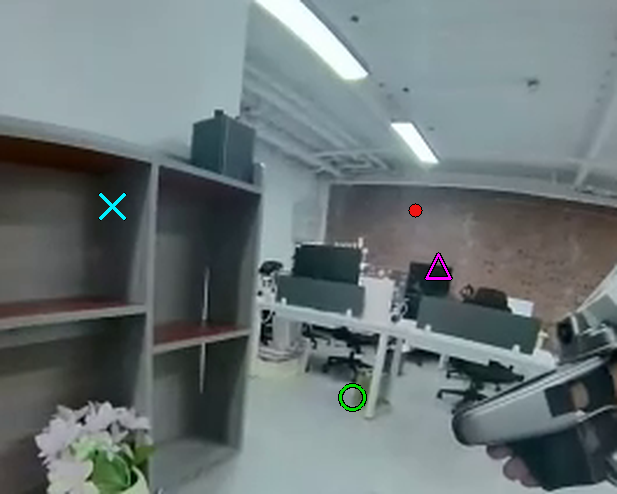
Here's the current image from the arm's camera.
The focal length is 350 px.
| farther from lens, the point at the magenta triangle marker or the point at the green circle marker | the point at the magenta triangle marker |
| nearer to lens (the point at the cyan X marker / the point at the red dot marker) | the point at the cyan X marker |
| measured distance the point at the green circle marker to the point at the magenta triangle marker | 2.55m |
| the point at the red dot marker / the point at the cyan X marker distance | 5.16m |
